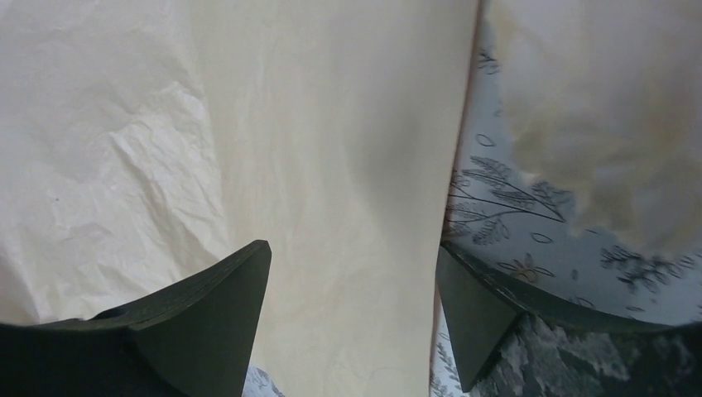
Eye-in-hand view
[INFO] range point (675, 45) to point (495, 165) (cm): 5.3
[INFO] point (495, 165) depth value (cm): 12.0
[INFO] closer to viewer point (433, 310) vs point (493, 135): point (493, 135)
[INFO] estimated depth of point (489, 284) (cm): 9.3
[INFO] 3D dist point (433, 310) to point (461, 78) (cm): 10.4
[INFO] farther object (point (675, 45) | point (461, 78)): point (461, 78)
